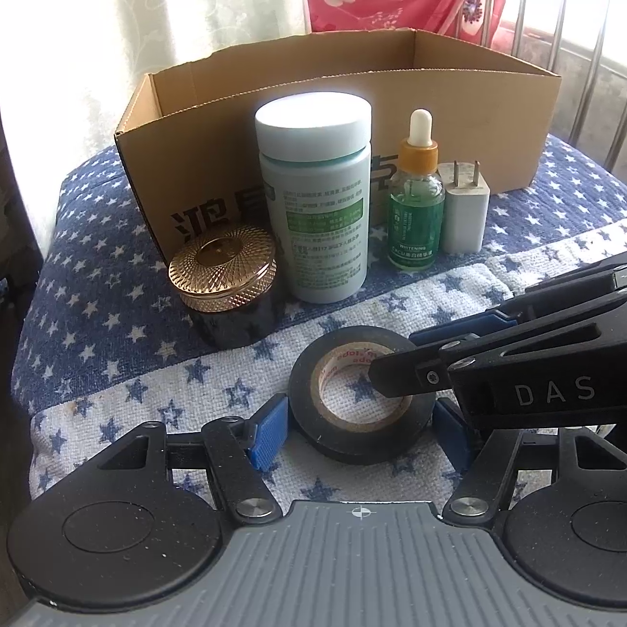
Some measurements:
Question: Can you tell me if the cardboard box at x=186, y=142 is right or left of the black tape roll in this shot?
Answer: left

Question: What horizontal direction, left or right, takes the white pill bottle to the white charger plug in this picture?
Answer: right

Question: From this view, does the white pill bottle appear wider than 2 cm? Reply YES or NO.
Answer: YES

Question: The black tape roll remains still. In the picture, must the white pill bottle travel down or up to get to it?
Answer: down

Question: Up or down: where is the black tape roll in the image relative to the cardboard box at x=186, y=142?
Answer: down

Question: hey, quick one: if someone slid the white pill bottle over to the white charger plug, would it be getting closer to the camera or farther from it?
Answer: farther

